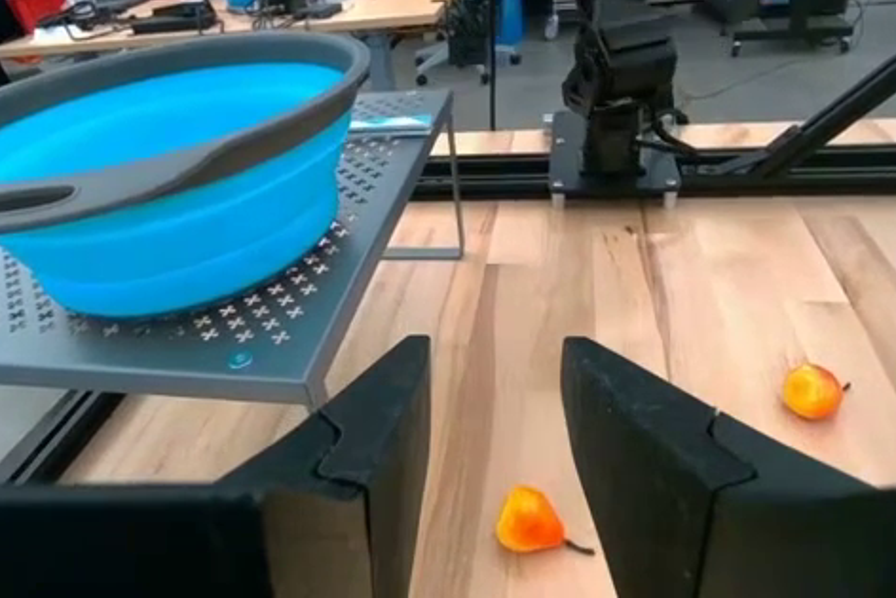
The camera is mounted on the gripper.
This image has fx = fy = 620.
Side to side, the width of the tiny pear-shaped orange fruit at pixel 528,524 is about 1.2 inches.
